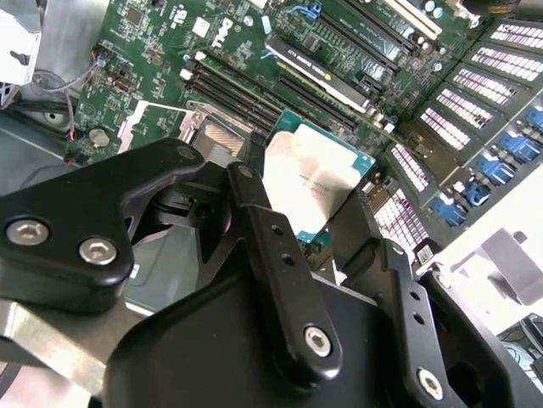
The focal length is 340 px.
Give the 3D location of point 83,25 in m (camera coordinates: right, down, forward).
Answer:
(-0.172, -0.163, 0.305)

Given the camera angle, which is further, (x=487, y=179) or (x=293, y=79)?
(x=293, y=79)

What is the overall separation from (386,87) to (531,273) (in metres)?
0.216

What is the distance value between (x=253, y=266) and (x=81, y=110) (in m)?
0.330

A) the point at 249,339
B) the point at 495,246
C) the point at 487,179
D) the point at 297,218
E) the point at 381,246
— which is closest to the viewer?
the point at 249,339

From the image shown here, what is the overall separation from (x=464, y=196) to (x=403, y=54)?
141mm

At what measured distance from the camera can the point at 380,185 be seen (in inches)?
13.90

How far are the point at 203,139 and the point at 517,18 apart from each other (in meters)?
0.288

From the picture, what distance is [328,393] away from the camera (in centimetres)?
6.3

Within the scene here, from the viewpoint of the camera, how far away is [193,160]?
11.0 centimetres

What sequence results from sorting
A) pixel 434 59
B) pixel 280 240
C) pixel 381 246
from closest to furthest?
pixel 280 240, pixel 381 246, pixel 434 59

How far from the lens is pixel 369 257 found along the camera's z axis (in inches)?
4.88

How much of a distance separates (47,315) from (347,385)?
0.058m

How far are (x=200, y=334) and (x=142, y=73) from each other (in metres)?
0.308

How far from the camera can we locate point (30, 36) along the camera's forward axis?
222mm

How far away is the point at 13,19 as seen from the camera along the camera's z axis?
216 mm

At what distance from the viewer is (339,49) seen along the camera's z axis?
0.298m

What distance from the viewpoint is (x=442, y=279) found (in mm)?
115

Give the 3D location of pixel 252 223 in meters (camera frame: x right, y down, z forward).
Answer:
(-0.005, 0.006, 0.087)

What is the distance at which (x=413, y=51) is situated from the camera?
28.8 cm

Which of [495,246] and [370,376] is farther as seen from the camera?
[495,246]

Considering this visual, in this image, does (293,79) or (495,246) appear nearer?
(293,79)

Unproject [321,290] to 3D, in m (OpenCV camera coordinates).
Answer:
(0.013, 0.023, 0.088)
